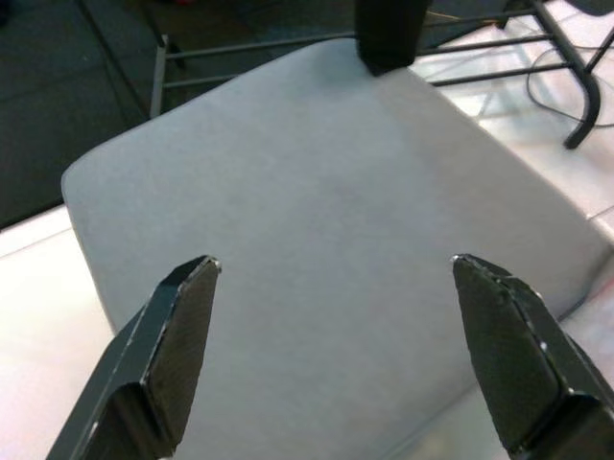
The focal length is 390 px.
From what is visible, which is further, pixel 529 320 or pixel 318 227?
pixel 318 227

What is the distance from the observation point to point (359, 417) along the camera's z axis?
367mm

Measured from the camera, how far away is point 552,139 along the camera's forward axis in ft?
3.328

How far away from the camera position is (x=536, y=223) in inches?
18.15

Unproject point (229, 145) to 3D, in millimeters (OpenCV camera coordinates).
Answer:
(-115, -119, 558)

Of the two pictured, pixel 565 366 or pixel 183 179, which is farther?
pixel 183 179

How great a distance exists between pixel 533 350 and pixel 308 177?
46.0 centimetres

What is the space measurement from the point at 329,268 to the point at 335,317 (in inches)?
2.30

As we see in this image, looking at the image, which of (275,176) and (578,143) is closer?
(275,176)

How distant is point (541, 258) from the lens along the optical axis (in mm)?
433

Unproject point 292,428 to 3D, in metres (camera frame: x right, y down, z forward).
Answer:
(-0.017, 0.189, 0.366)

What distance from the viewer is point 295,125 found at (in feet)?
1.857

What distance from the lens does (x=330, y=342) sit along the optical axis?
1.334 feet

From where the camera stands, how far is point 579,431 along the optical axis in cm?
6.7

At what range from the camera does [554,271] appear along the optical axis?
42.2 cm

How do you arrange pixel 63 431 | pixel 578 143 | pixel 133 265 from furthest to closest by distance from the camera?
pixel 578 143
pixel 133 265
pixel 63 431

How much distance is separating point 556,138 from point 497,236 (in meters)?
0.749

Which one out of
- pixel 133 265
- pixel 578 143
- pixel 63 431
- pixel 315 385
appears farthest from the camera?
pixel 578 143

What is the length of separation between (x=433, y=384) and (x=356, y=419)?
0.082m

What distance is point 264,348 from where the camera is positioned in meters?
0.411

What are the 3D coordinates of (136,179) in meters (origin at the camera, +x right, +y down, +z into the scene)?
(-0.240, -0.068, 0.539)

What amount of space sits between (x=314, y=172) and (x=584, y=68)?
2.645ft

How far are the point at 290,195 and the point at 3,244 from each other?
852 mm
